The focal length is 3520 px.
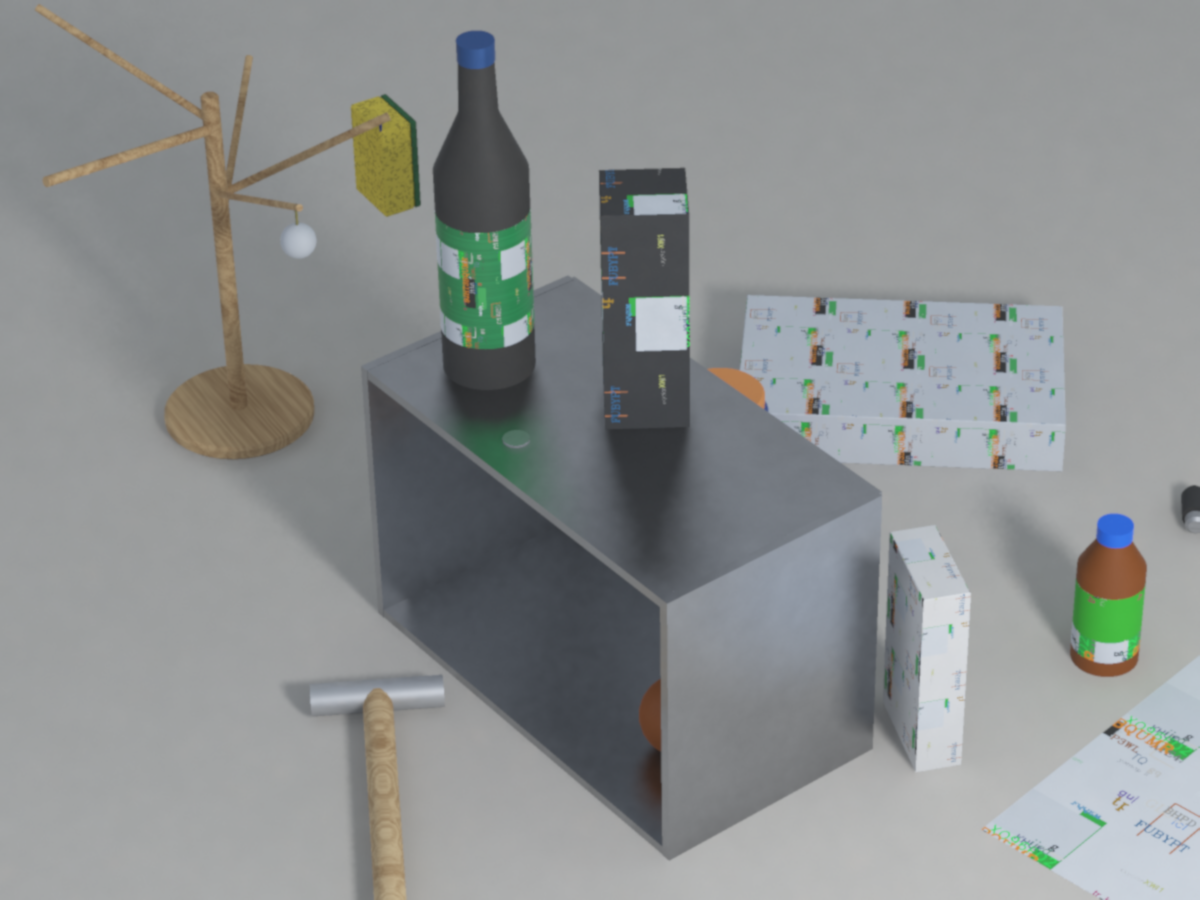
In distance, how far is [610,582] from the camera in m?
3.035

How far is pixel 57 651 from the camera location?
2.985 meters

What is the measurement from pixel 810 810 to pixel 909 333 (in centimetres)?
61.1

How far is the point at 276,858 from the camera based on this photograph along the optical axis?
109.15 inches

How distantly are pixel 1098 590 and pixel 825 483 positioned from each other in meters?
0.295

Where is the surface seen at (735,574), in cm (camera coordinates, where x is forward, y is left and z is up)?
(264.5, -10.2, -9.4)

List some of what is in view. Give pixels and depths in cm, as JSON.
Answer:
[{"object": "box", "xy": [926, 647], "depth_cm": 276.5}]

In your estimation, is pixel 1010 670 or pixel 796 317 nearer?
pixel 1010 670

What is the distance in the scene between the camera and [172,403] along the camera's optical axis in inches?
128.07

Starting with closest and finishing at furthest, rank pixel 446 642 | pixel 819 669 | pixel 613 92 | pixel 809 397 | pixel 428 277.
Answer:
pixel 819 669 < pixel 446 642 < pixel 809 397 < pixel 428 277 < pixel 613 92

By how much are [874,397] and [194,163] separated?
0.840m

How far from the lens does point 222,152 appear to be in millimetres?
3085

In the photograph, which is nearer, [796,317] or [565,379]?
[565,379]

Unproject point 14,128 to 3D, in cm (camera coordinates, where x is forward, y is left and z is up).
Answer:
(368.6, 61.4, 33.7)

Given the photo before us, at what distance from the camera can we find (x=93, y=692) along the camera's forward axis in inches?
115.78

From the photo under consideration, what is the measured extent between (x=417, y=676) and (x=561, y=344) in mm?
300

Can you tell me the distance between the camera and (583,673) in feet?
9.634

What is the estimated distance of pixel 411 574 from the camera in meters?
3.011
